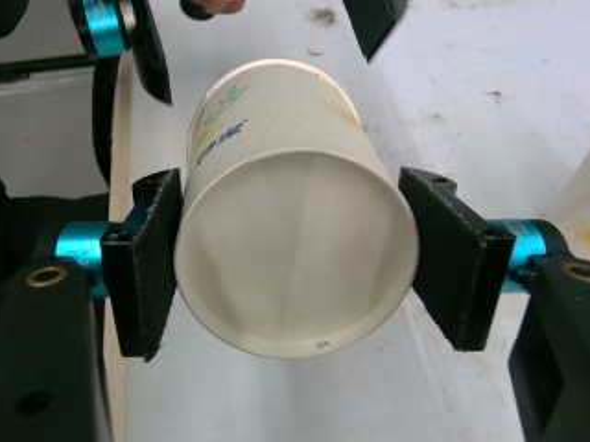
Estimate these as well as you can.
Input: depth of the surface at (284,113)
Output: 9.1 centimetres
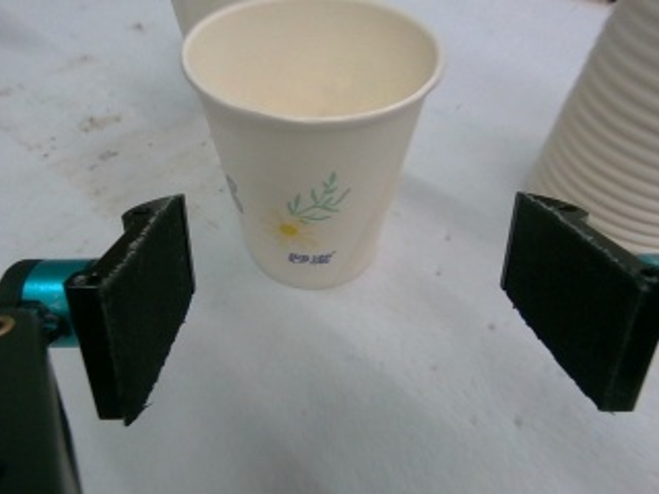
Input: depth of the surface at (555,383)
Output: 14.7 centimetres
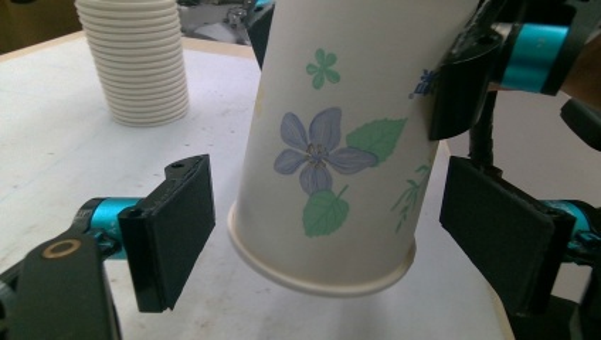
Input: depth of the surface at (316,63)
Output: 7.7 centimetres
